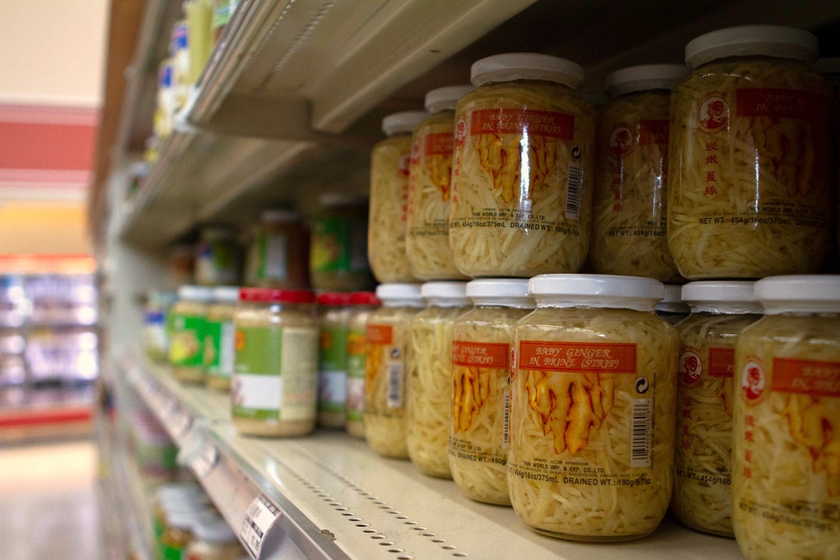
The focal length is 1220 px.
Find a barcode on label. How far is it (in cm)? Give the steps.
Position in the image: (640, 433)
Edges: (639, 466), (642, 399)
Size in pixels = √((642 - 639)² + (466 - 399)²) = 67 px
Actual size ≈ 3.3 cm
Depth = focal length · actual size / size in pixels = 1220 · 3.3 / 67 = 60.1 cm
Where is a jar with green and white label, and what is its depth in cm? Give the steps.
Position in the image: (274, 362)
Edges: (272, 434), (275, 290)
Size in pixels = √((275 - 272)² + (434 - 290)²) = 144 px
Actual size ≈ 11.2 cm
Depth = focal length · actual size / size in pixels = 1220 · 11.2 / 144 = 94.9 cm
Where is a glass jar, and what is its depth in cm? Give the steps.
Position in the image: (593, 408)
Edges: (588, 539), (596, 275)
Size in pixels = √((596 - 588)² + (539 - 275)²) = 264 px
Actual size ≈ 13.2 cm
Depth = focal length · actual size / size in pixels = 1220 · 13.2 / 264 = 61.0 cm
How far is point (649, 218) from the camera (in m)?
0.676
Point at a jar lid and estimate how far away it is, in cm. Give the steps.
Position in the image: (753, 44)
Edges: (685, 47), (817, 42)
Size in pixels = √((817 - 685)² + (47 - 42)²) = 132 px
Actual size ≈ 6.6 cm
Depth = focal length · actual size / size in pixels = 1220 · 6.6 / 132 = 61.0 cm
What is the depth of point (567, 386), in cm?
60.1
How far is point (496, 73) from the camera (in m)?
0.691
